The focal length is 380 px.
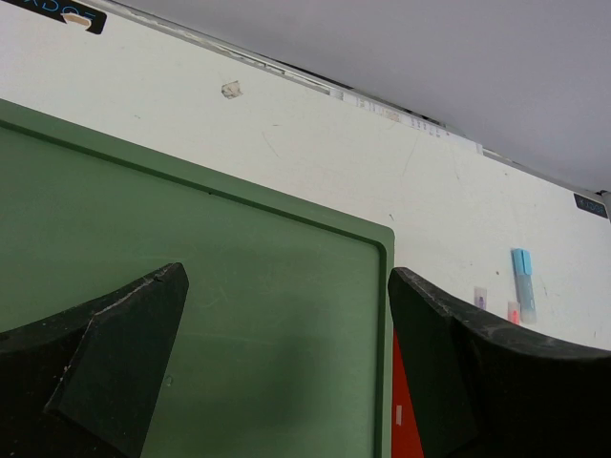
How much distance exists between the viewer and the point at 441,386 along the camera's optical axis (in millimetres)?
95

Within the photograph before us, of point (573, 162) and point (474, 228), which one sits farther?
point (573, 162)

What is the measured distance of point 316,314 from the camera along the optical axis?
0.174 meters

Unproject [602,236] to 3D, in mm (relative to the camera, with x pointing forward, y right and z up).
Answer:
(746, 613, -7)

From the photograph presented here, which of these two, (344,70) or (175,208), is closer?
(175,208)

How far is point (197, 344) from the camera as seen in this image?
147 mm

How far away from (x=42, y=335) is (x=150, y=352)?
0.147 ft

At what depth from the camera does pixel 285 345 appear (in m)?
0.163

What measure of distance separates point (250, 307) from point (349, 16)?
446mm

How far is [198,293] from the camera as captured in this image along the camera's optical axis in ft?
0.503

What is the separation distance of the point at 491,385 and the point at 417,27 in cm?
52.3

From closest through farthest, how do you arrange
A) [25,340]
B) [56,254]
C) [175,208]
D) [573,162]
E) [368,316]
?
[25,340] < [56,254] < [175,208] < [368,316] < [573,162]

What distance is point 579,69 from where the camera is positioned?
20.96 inches

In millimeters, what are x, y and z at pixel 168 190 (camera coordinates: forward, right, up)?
(160, -56, 18)

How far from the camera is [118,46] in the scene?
0.419m

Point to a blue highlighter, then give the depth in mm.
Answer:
[522, 296], 573 mm

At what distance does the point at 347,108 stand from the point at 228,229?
43.2 centimetres

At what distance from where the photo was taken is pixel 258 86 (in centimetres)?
48.7
